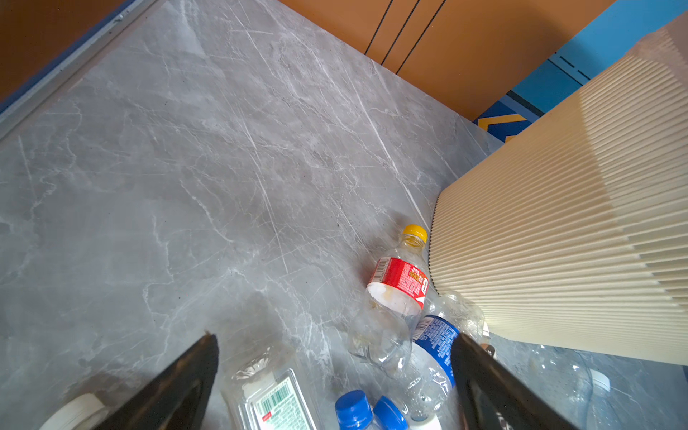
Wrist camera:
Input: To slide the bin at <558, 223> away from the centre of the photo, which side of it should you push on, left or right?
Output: left
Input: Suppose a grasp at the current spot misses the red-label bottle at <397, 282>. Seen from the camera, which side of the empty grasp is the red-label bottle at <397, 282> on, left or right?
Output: right
